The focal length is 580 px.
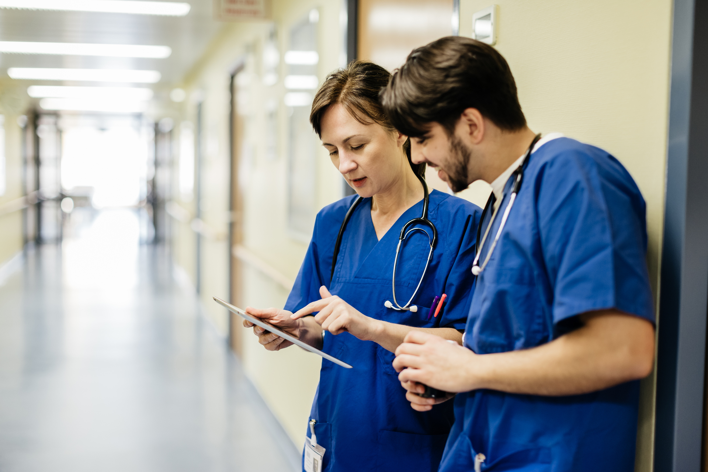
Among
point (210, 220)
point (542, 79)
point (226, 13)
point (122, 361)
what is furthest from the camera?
point (210, 220)

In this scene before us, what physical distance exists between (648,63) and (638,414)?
23.8 inches

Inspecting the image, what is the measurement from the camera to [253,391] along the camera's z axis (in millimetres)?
4250

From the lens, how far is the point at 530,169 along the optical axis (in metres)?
0.92

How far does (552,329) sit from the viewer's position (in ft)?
2.85

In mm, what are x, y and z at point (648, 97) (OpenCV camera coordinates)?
(513, -241, 1013)

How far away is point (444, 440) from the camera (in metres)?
1.27

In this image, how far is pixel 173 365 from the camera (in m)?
4.79

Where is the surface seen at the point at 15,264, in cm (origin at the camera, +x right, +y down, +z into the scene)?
(-576, 49, 988)

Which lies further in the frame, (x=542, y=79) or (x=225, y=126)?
(x=225, y=126)

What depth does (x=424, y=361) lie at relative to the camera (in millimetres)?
957

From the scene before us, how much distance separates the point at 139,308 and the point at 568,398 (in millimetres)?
6614

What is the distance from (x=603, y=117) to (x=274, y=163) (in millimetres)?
2869

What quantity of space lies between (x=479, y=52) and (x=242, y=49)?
427cm

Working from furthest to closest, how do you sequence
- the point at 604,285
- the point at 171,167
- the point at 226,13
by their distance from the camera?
the point at 171,167 > the point at 226,13 > the point at 604,285

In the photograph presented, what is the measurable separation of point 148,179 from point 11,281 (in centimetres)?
544

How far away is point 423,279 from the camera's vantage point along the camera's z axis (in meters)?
1.25

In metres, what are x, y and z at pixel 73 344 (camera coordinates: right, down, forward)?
(-2.56, 0.99, 5.30)

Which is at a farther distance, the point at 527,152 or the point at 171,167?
the point at 171,167

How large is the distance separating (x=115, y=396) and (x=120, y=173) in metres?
15.5

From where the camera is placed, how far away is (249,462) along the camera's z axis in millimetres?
3154

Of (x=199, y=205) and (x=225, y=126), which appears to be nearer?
(x=225, y=126)

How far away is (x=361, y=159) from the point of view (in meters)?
1.30
